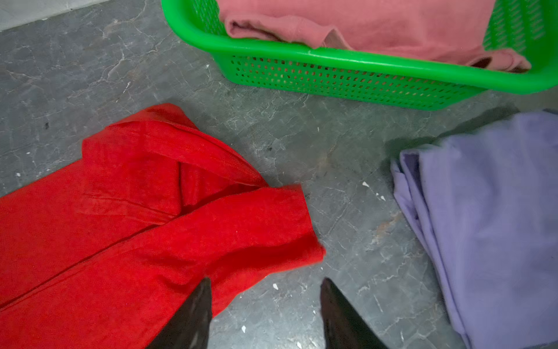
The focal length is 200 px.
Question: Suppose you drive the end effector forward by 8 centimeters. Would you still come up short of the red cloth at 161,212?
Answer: Yes

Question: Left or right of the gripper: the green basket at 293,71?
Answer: Right

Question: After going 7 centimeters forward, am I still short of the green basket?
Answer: Yes

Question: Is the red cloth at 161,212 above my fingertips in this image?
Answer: Yes

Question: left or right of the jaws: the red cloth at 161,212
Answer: Left

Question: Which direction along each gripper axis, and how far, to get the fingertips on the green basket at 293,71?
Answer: Right 3.0 centimeters, then up 8.5 centimeters, then forward 17.0 centimeters

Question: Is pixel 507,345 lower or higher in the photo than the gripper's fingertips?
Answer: Lower

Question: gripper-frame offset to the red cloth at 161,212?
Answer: Left 11.7 centimeters, then down 4.8 centimeters, then forward 11.9 centimeters

